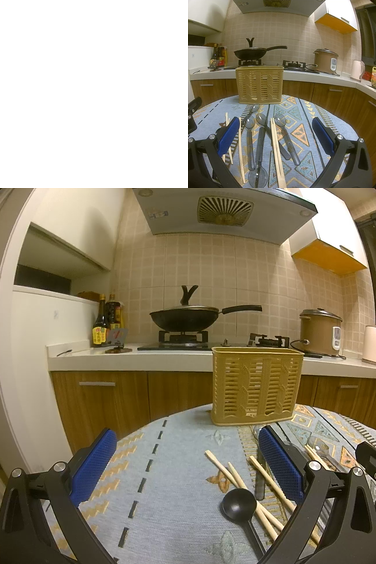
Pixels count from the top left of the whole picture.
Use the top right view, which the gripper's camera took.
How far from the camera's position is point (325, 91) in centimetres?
59.6

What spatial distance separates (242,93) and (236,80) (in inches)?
2.34

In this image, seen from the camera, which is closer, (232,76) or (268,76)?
(268,76)

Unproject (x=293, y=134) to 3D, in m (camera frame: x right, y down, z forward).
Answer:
(0.032, 0.106, 0.216)

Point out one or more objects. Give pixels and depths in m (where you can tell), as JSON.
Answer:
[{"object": "kettle", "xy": [357, 71]}, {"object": "rice cooker", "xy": [326, 60], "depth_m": 0.745}, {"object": "tan slotted utensil basket", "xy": [260, 84], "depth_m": 0.322}, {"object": "blue patterned cloth", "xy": [307, 120], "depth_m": 0.274}, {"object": "wok", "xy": [251, 52], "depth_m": 0.633}]

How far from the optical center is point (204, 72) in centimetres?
46.7

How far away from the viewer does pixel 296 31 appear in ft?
2.987

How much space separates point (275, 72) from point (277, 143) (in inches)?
9.08

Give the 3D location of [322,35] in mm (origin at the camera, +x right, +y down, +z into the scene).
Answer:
(566, -806, 936)

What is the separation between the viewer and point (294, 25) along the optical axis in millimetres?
874

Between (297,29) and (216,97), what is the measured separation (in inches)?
45.20

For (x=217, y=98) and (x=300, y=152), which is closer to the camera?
(x=300, y=152)

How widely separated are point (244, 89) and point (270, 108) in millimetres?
125

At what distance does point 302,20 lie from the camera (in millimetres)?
851

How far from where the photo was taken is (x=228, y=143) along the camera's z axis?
6.8 centimetres

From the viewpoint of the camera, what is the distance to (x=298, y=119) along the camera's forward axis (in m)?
0.276

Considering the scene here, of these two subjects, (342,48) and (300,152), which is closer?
(300,152)

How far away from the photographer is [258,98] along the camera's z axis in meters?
0.344
